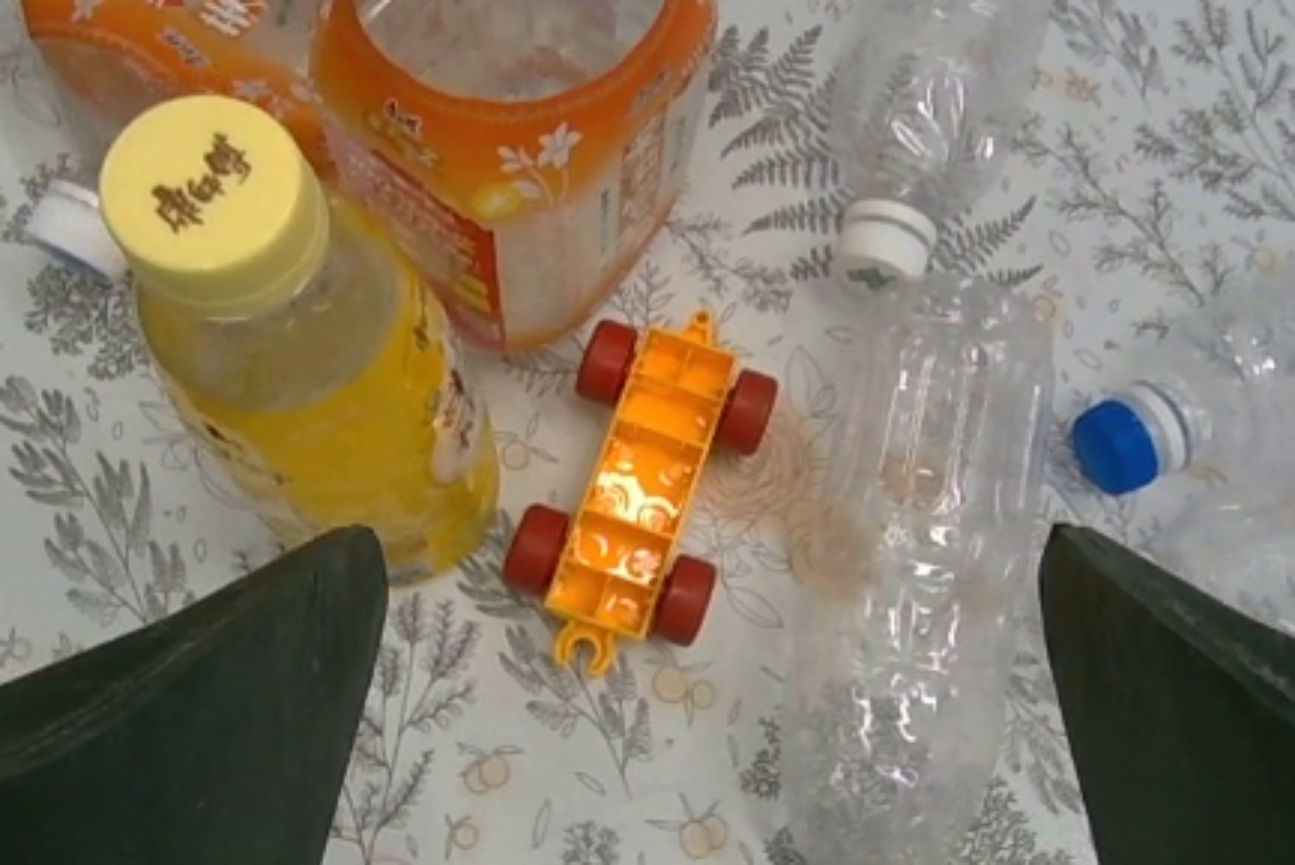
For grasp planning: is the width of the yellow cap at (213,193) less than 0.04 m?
yep
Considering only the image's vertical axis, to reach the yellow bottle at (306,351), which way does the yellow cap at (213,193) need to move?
down
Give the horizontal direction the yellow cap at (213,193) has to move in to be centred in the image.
right
